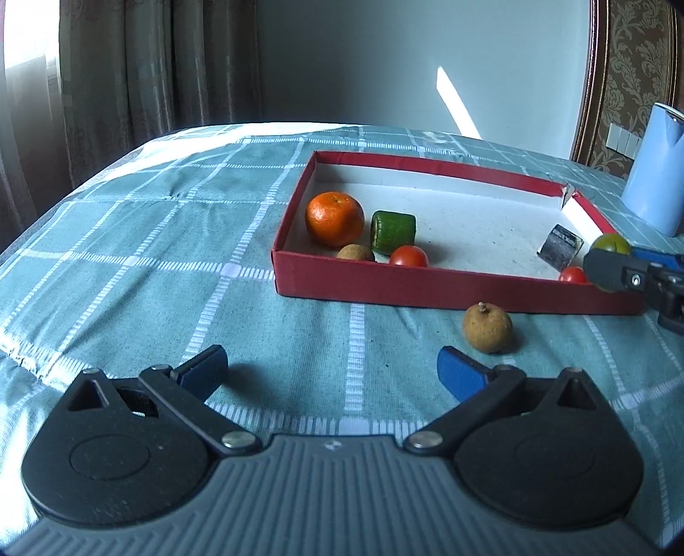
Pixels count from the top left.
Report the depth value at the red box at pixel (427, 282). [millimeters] 177 mm
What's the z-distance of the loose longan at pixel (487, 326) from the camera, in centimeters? 15.6 cm
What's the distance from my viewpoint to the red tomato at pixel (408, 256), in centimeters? 19.6 cm
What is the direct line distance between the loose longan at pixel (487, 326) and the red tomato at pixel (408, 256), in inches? 2.6 in
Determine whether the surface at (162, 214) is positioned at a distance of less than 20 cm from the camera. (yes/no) No
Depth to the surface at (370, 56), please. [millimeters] 958 mm
